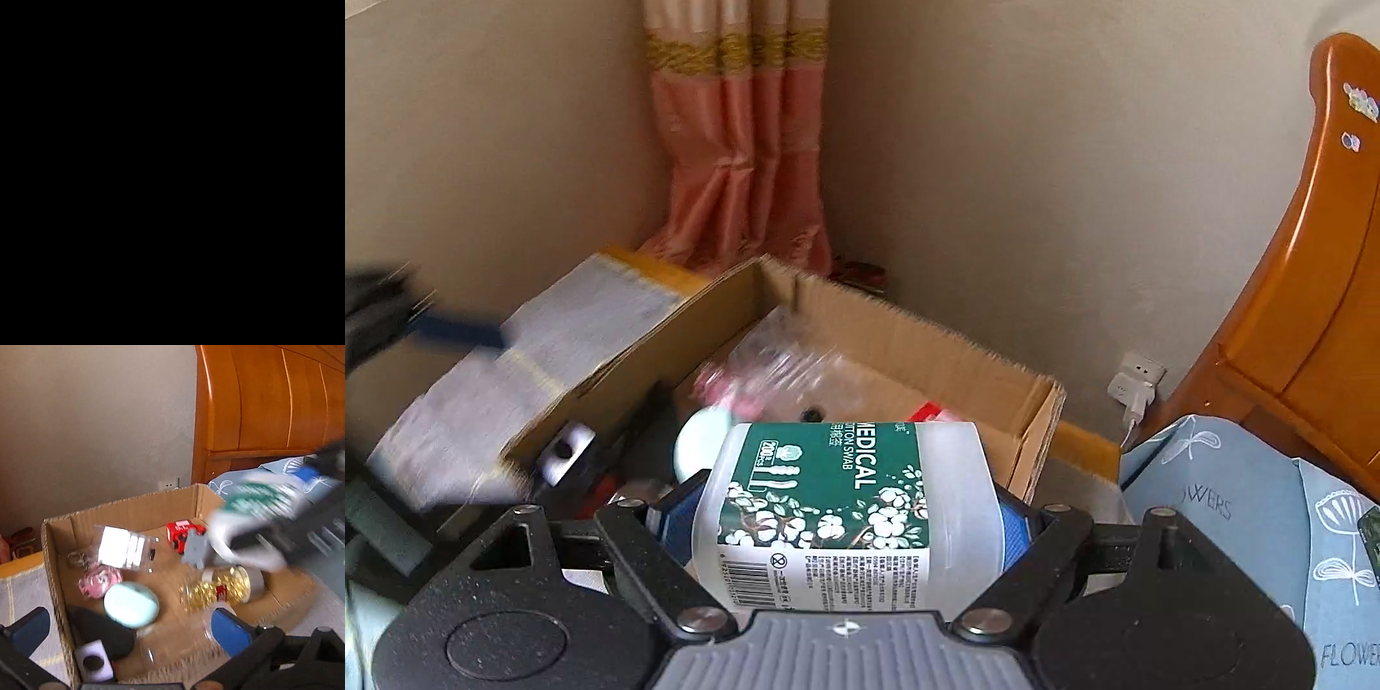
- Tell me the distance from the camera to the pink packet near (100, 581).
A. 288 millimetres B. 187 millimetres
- A
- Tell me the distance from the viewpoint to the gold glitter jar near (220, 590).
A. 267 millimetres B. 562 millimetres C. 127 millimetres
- A
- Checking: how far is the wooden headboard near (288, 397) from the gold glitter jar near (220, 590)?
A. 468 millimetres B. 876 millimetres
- B
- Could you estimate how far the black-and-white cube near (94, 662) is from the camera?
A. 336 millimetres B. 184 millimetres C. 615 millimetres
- B
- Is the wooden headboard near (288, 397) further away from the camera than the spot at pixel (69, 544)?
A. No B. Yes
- B
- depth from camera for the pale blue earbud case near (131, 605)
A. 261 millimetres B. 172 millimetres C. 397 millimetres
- A
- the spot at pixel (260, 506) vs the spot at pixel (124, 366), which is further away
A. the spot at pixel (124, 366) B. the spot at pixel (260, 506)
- A
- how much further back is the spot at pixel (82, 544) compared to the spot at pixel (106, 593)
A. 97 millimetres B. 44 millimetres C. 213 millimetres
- A
